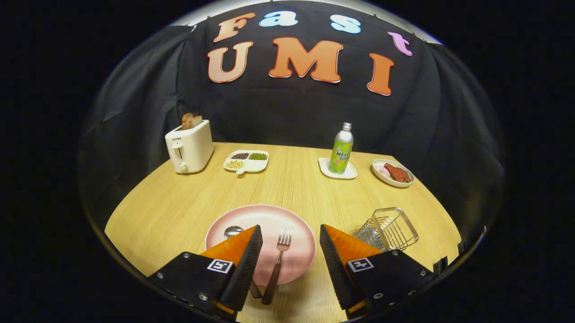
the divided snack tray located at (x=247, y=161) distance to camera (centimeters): 49.0
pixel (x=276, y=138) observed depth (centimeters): 75.0
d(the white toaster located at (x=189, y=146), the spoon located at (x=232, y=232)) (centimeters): 31.8
